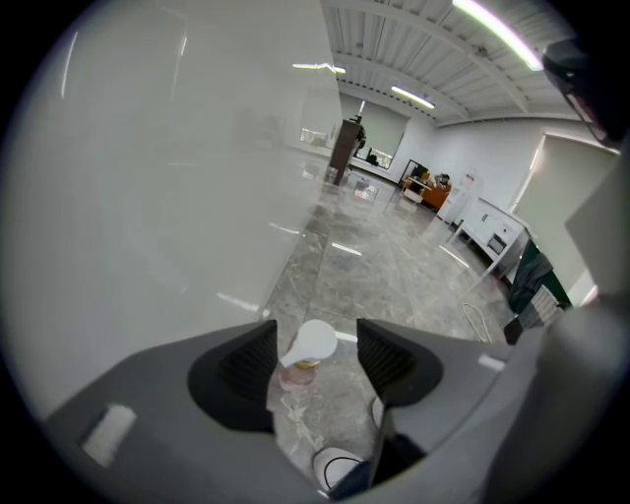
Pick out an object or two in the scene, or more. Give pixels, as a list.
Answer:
- bottle (303, 355)

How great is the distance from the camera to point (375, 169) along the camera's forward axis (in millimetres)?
4784

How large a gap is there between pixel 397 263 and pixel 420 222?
1328 mm

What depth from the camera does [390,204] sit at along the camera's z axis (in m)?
1.858

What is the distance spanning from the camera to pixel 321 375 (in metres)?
0.289

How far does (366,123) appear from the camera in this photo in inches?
157.45

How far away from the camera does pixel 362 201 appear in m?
1.502

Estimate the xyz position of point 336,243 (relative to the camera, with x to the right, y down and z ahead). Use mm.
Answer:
(87, -36, 727)

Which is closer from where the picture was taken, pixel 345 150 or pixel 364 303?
pixel 364 303

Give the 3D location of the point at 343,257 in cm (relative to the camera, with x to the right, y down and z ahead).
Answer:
(10.9, 2.9, 65.6)

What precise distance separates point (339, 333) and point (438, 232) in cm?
201.4

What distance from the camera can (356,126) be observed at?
50.90 inches

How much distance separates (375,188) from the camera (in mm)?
2565

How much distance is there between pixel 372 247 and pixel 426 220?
68.27 inches

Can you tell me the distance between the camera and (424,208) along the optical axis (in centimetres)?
294.2

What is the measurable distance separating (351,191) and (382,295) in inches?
59.25

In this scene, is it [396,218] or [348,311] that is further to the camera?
[396,218]

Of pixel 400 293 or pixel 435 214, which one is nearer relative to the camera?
pixel 400 293
